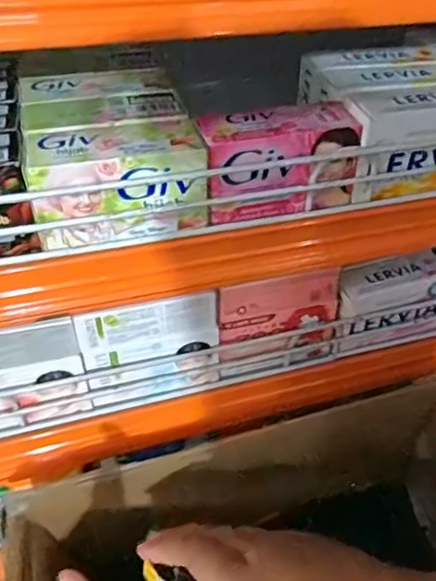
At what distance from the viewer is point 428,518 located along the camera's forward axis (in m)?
0.492

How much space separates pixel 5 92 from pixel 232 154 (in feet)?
0.478

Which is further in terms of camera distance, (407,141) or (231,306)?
(231,306)

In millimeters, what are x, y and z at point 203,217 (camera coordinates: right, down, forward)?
(-8, -43, 329)

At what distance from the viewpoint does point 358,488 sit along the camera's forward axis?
503 millimetres

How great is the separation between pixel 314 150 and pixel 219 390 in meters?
0.215

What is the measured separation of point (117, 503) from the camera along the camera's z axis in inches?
16.33

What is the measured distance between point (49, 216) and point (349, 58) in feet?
0.729

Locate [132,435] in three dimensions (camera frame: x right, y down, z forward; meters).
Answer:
(-0.061, 0.105, 0.435)

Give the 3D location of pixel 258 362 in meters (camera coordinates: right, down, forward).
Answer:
(0.033, 0.054, 0.445)

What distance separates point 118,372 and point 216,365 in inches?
2.76

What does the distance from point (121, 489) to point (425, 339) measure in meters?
0.272

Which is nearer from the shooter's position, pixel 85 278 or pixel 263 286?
pixel 85 278

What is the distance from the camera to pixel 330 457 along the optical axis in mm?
494

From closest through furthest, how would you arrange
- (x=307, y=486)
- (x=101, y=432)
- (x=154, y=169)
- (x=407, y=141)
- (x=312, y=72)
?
(x=154, y=169), (x=407, y=141), (x=312, y=72), (x=101, y=432), (x=307, y=486)

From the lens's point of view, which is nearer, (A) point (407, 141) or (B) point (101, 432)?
(A) point (407, 141)

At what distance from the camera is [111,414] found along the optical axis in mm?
428

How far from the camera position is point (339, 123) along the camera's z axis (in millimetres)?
318

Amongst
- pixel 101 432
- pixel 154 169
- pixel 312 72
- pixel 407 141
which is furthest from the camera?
pixel 101 432

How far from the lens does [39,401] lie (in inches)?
15.99

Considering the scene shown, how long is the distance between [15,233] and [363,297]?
0.820 ft

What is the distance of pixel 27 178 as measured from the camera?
0.285 metres

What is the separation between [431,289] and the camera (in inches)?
17.34
